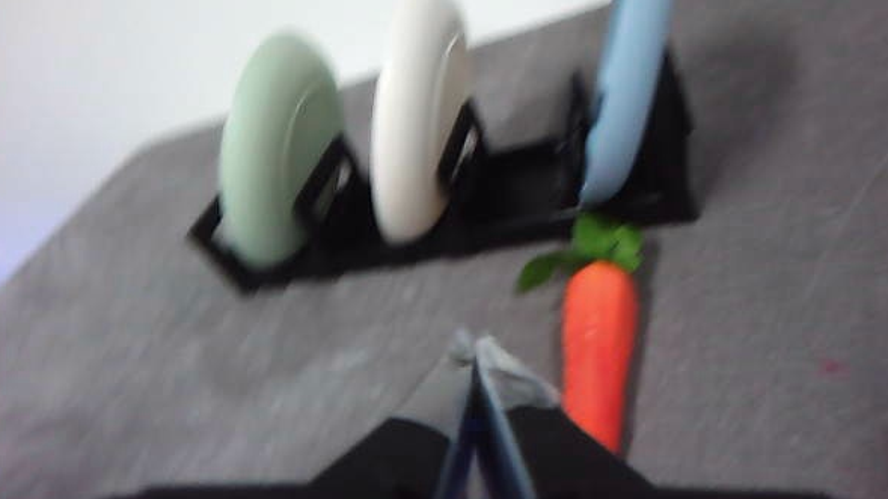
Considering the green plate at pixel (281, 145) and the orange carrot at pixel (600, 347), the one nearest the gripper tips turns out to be the orange carrot.
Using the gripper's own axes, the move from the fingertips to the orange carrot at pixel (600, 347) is 67 mm right, 121 mm down and 200 mm forward.
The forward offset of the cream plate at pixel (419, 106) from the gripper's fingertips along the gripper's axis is 309 mm.
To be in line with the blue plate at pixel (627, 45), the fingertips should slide 83 mm right.
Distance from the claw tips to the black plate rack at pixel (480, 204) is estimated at 412 mm.
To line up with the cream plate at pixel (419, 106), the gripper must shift left.
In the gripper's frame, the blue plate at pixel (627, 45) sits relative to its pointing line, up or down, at 29 mm up.
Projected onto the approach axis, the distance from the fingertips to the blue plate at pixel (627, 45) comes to 264 mm.
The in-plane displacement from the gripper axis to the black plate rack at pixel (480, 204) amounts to 4 mm right and 109 mm down.
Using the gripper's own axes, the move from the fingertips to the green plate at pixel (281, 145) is 141 mm left, 53 mm down and 367 mm forward.
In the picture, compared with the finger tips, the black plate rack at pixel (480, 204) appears higher.
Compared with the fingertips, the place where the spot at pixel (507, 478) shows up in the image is lower.
